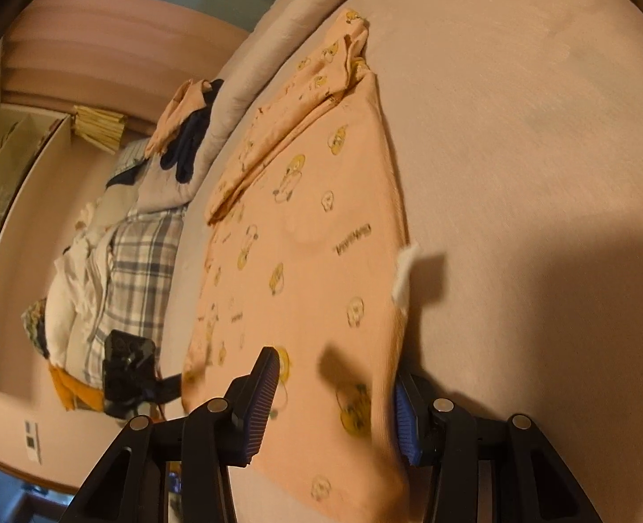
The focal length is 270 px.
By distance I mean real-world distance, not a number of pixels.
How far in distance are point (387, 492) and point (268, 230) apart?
0.20 metres

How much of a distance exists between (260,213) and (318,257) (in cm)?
10.9

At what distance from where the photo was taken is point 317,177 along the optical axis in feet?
0.59

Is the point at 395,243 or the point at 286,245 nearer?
the point at 395,243

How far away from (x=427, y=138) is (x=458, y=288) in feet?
0.25

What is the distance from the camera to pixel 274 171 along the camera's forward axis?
247 mm

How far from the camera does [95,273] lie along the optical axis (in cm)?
67.8

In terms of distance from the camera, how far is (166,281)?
66.4 cm

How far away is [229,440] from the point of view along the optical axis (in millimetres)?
64

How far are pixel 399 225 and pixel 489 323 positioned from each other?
58mm

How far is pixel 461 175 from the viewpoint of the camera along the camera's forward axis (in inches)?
4.05

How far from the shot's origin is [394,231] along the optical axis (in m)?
0.12

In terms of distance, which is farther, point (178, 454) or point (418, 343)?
point (418, 343)

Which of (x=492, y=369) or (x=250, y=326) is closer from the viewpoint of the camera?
(x=492, y=369)

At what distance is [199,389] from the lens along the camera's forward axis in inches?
9.91

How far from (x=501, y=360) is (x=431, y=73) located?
16.1 cm

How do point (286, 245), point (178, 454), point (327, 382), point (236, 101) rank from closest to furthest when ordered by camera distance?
point (178, 454) → point (327, 382) → point (286, 245) → point (236, 101)

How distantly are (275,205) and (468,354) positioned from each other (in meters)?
0.18

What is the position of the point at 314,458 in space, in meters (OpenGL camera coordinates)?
(-0.005, -0.101, -0.116)

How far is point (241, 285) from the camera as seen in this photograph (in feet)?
0.76

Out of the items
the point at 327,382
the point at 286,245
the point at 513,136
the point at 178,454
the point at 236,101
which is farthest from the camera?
the point at 236,101

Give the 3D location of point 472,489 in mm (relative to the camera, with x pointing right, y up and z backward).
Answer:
(33, -50, -38)

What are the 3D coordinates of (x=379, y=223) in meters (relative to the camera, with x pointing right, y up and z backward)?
(0.027, 0.018, -0.125)
